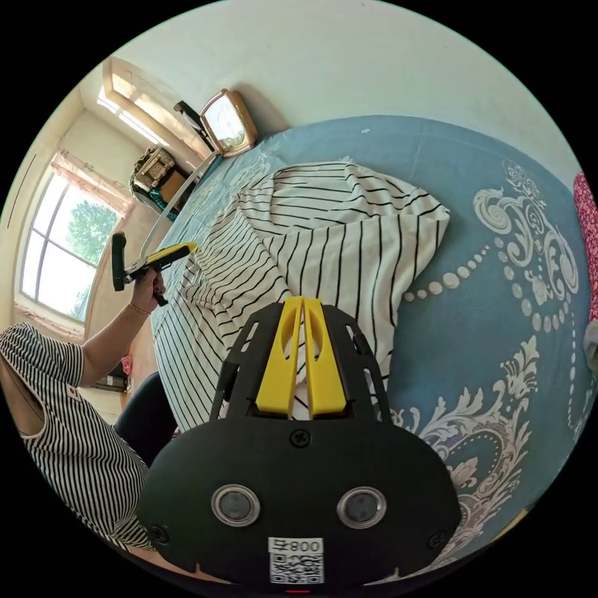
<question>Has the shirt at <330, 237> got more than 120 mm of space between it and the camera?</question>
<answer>Yes.</answer>
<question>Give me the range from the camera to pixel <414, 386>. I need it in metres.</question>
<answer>About 0.143 m from the camera.</answer>
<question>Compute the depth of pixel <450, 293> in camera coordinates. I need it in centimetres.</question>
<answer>Roughly 15.2 cm from the viewpoint.</answer>
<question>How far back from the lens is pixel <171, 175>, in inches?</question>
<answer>Looks like 61.2 in.</answer>
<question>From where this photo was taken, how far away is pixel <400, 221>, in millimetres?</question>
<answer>Roughly 189 mm.</answer>
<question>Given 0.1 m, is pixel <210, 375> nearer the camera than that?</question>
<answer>No.</answer>
